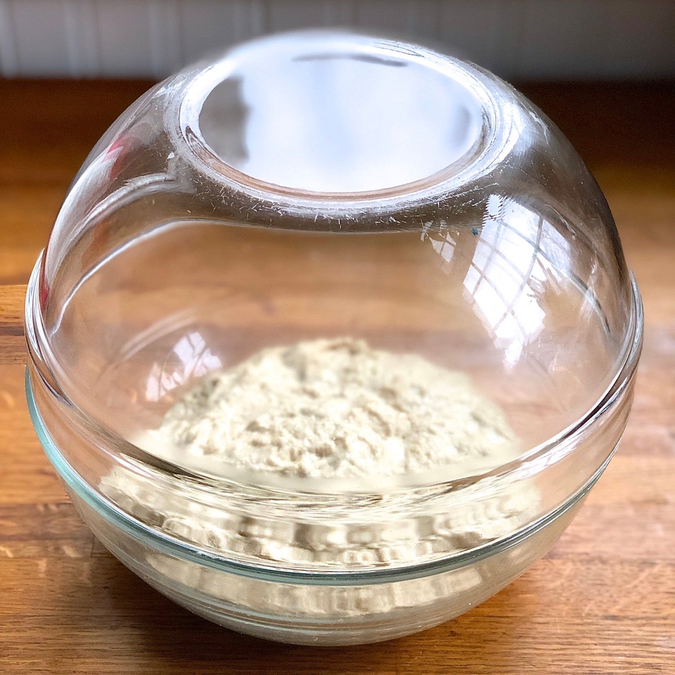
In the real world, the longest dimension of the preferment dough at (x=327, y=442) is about 15.5 cm.
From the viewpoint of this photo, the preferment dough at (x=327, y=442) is 47.4 cm away.
